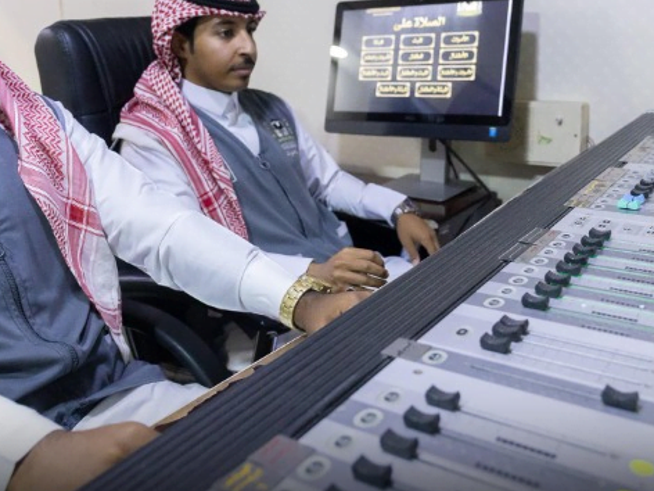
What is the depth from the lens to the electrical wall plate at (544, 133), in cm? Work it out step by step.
Edges: (486, 144), (589, 143)
Actual size parallel to the image plane ≈ 29.1 cm
Size in pixels = √((589 − 486)² + (144 − 143)²) = 103 px
Focal length ≈ 690 px
Distance from the camera = focal length × actual size ÷ size in pixels = 690 × 29.1 ÷ 103 = 194.9 cm
